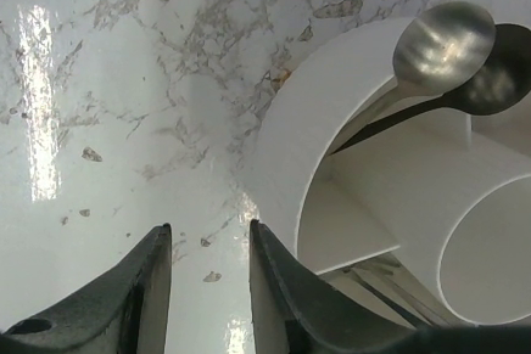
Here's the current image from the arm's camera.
the silver spoon at column 443, row 46 left/right of gripper:
right
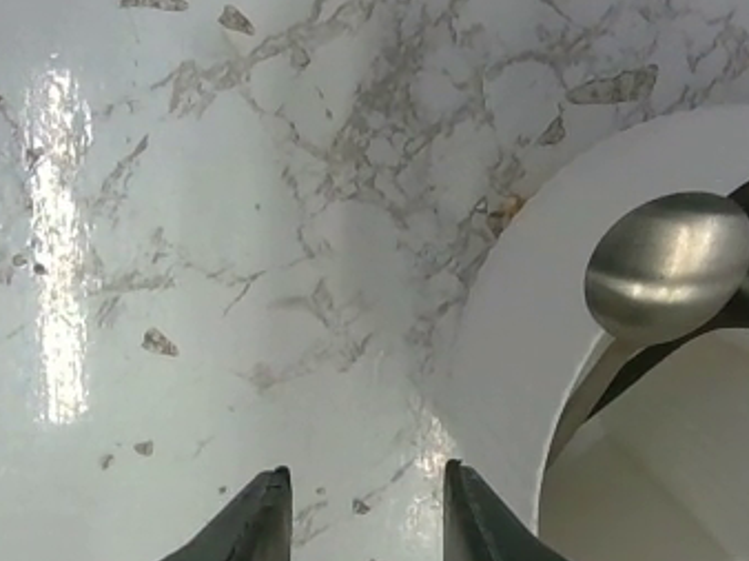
the silver spoon at column 663, row 271 left/right of gripper:
right
